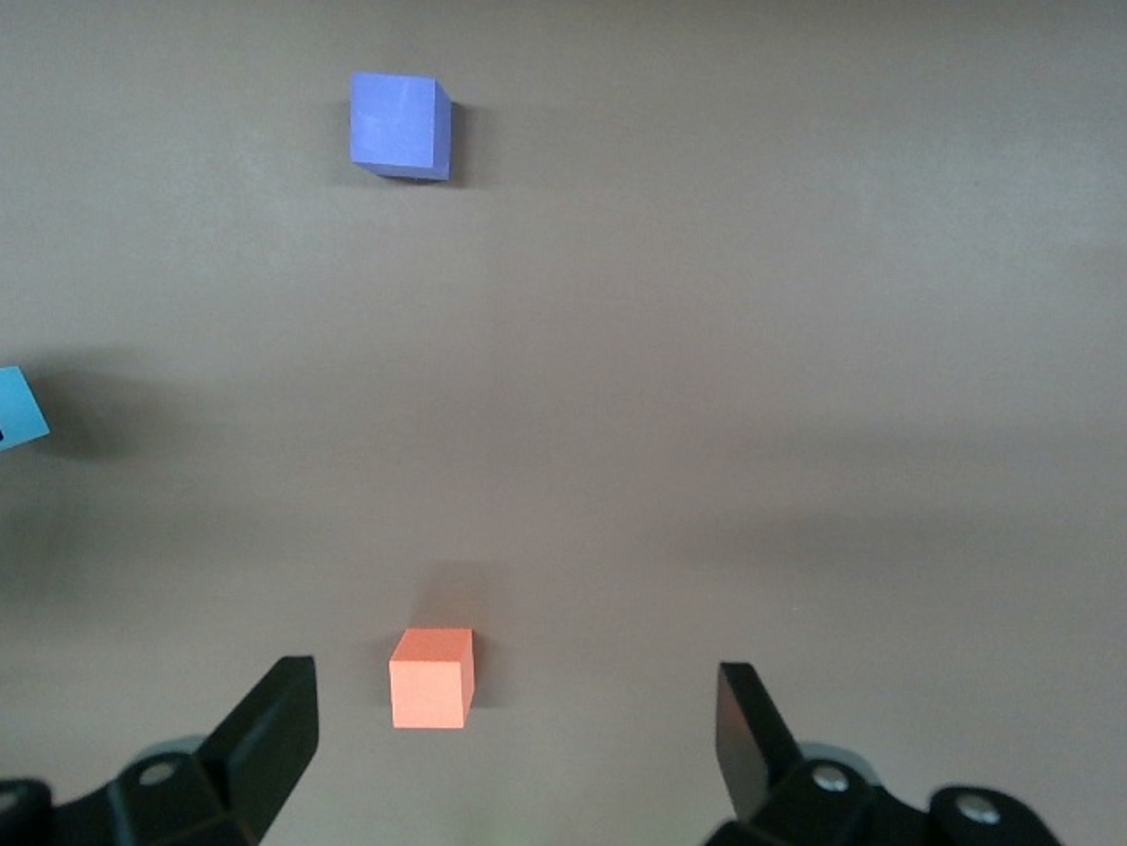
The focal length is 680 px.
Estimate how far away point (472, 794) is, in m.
0.660
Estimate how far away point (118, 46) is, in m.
0.525
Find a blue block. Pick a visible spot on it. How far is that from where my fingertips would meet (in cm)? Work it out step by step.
Where the fingertips would meet: at (523, 674), depth ≈ 16.4 cm
Blue block: at (400, 113), depth ≈ 48.0 cm
Forward = object depth - fingertip depth = 48.0 - 16.4 = 31.6 cm
Right of the fingertips ≈ -10.8 cm
Down from the fingertips ≈ -28.1 cm
Straight-line distance = √(forward² + right² + down²) = √(31.6² + (-10.8)² + (-28.1)²) = 43.6 cm
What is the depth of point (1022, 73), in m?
0.520
